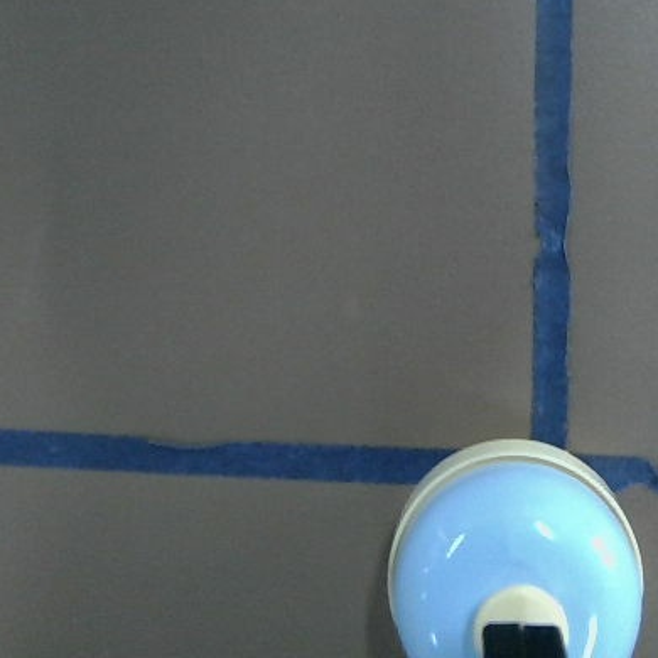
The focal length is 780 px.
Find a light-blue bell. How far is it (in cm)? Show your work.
Position in the image: (517, 564)
Edges: (390, 548), (638, 548)
Apparent span = 638 − 390 = 248 px
Physical span ≈ 6.0 cm
Depth = focal length × physical span / apparent span = 780 × 6.0 / 248 = 18.9 cm
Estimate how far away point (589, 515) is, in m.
0.18
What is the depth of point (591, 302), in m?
0.21
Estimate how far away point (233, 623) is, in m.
0.21
